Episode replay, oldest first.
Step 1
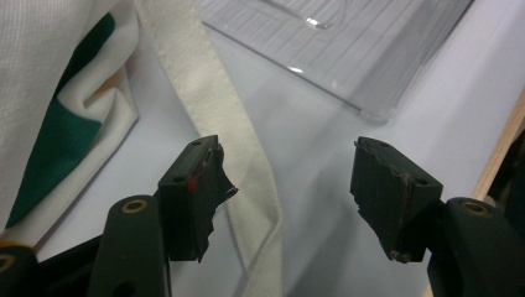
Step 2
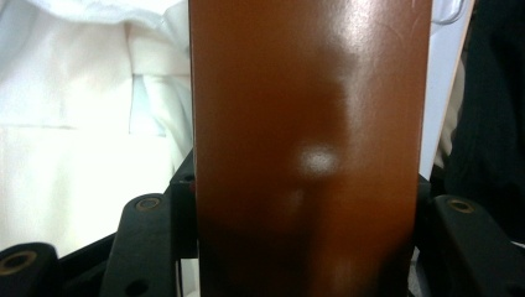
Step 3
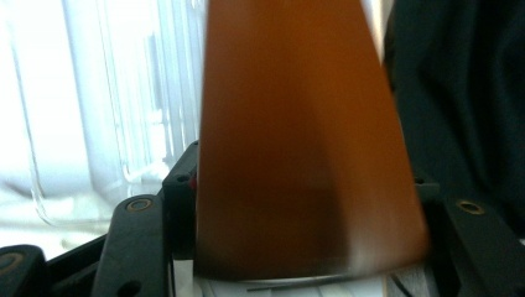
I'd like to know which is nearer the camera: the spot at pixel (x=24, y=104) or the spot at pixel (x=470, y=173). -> the spot at pixel (x=24, y=104)
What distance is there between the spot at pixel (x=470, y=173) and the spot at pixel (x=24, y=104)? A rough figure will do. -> 41 cm
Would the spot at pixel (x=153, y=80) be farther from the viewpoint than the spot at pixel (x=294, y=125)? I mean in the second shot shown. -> yes
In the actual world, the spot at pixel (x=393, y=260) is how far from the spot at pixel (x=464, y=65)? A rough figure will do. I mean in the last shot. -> 26 cm
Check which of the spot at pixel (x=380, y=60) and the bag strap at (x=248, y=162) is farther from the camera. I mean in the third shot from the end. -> the spot at pixel (x=380, y=60)
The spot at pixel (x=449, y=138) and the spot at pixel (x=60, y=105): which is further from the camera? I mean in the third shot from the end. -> the spot at pixel (x=449, y=138)
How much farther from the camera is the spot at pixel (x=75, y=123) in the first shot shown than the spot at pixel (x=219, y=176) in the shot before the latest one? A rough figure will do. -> 4 cm
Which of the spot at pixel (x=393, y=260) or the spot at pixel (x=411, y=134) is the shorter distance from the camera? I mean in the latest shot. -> the spot at pixel (x=393, y=260)
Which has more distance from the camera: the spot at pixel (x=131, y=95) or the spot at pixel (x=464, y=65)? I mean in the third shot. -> the spot at pixel (x=464, y=65)
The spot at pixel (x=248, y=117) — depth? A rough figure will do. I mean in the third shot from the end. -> 12 cm
